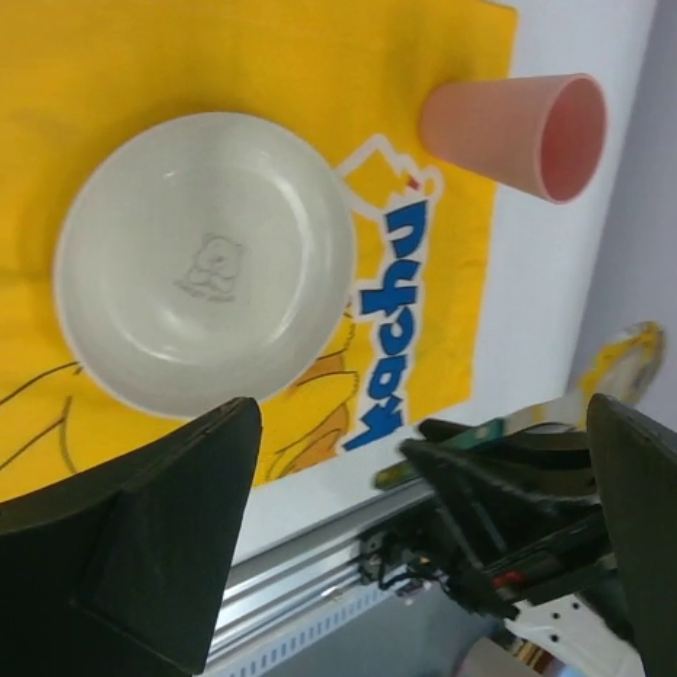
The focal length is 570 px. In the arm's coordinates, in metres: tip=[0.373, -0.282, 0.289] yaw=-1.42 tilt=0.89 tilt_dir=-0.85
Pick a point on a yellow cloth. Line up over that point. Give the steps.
Yellow cloth: at (58, 70)
Where the gripper would land: (97, 236)
Offset right in the picture: about 0.004 m
Offset up in the picture: about 0.084 m
Picture right, in the arm's axes = (cos(yaw), sin(yaw)) = (cos(-1.42), sin(-1.42)) = (0.150, -0.989)
Picture up, in the arm's axes = (-sin(yaw), cos(yaw)) = (0.989, 0.150)
Move = offset right * picture right + offset up * picture up = 0.004 * (0.150, -0.989) + 0.084 * (0.989, 0.150) = (0.084, 0.009) m
Goal = tip + move = (0.373, -0.282) + (0.084, 0.009) = (0.457, -0.273) m
Distance to move = sqrt(0.084^2 + 0.009^2) = 0.084 m
Lined up to begin with (within 0.02 m)? 0.084 >= 0.02, so no
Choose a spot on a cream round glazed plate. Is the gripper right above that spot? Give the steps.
Cream round glazed plate: at (204, 256)
Where the gripper would land: (97, 236)
Offset right in the picture: about 0.062 m
Offset up in the picture: about -0.028 m
Picture right, in the arm's axes = (cos(yaw), sin(yaw)) = (cos(-1.42), sin(-1.42)) = (0.150, -0.989)
Picture up, in the arm's axes = (-sin(yaw), cos(yaw)) = (0.989, 0.150)
Move = offset right * picture right + offset up * picture up = 0.062 * (0.150, -0.989) + (-0.028) * (0.989, 0.150) = (-0.018, -0.066) m
Goal = tip + move = (0.373, -0.282) + (-0.018, -0.066) = (0.355, -0.348) m
Distance to move = sqrt((-0.018)^2 + (-0.066)^2) = 0.068 m
Lined up (within 0.02 m)? 0.068 >= 0.02, so no
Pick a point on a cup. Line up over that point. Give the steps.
Cup: at (529, 133)
Where the gripper would land: (97, 236)
Offset right in the picture: about 0.238 m
Offset up in the picture: about 0.042 m
Picture right, in the arm's axes = (cos(yaw), sin(yaw)) = (cos(-1.42), sin(-1.42)) = (0.150, -0.989)
Picture up, in the arm's axes = (-sin(yaw), cos(yaw)) = (0.989, 0.150)
Move = offset right * picture right + offset up * picture up = 0.238 * (0.150, -0.989) + 0.042 * (0.989, 0.150) = (0.077, -0.229) m
Goal = tip + move = (0.373, -0.282) + (0.077, -0.229) = (0.450, -0.511) m
Distance to move = sqrt(0.077^2 + (-0.229)^2) = 0.242 m
Lined up to begin with (within 0.02 m)? 0.242 >= 0.02, so no
